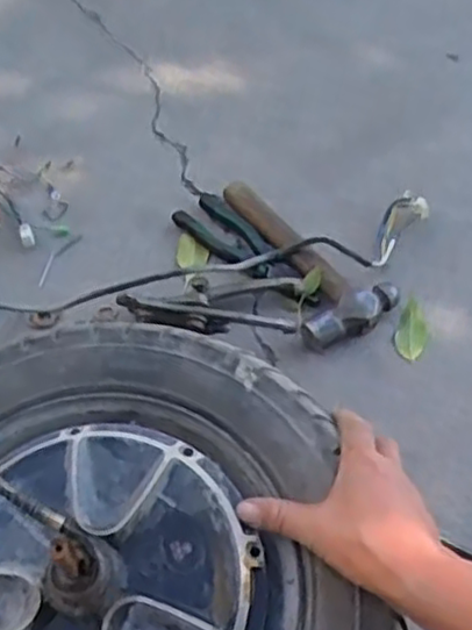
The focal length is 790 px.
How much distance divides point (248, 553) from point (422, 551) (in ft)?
0.374

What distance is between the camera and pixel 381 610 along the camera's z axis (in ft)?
1.565

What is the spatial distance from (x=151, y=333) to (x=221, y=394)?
0.072m

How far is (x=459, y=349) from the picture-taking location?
0.801 meters

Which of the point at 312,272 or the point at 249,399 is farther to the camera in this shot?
the point at 312,272

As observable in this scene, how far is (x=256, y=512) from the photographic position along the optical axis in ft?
1.649

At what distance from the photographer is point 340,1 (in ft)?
3.624

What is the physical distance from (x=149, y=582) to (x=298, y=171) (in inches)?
22.80

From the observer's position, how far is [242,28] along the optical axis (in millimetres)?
1075

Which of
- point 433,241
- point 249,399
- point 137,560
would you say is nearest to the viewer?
point 137,560

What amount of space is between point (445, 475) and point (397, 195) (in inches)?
13.73

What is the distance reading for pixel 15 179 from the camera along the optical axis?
3.020 ft

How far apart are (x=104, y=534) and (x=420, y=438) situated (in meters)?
0.359

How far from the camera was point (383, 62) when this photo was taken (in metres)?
1.070

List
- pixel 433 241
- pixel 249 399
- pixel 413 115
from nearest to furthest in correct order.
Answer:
pixel 249 399
pixel 433 241
pixel 413 115

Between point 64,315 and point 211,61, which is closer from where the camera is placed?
point 64,315

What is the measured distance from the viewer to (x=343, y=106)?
101.0 centimetres

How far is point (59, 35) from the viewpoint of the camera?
106.3cm

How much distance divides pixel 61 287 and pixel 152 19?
45.7cm

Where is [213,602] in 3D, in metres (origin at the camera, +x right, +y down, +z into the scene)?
(-0.014, 0.174, 0.470)

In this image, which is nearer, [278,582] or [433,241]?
[278,582]

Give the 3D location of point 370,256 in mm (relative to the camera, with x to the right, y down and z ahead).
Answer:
(145, -63, 858)

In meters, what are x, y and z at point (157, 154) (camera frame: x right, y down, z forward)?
(-0.095, -0.194, 0.952)
